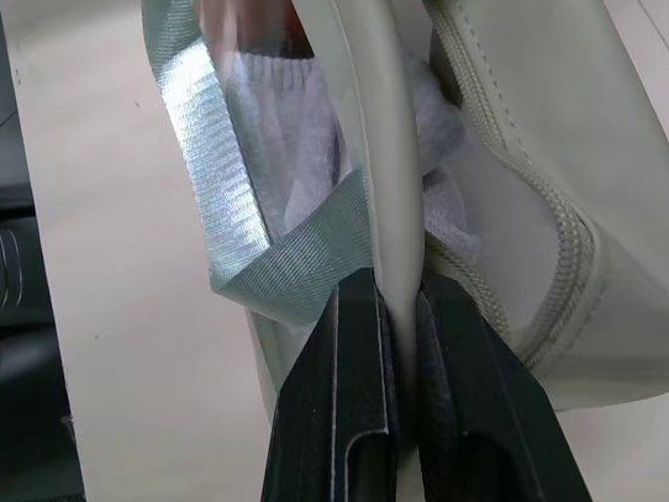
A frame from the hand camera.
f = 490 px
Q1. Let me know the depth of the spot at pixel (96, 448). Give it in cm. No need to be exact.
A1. 21 cm

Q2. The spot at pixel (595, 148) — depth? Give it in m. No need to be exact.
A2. 0.10 m

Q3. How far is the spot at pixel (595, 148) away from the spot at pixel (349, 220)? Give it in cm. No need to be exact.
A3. 5 cm

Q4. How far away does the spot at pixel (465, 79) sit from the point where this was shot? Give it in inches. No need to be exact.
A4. 4 in

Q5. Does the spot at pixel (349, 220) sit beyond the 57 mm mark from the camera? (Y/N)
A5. Y

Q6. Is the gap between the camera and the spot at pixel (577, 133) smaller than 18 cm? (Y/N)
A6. Y

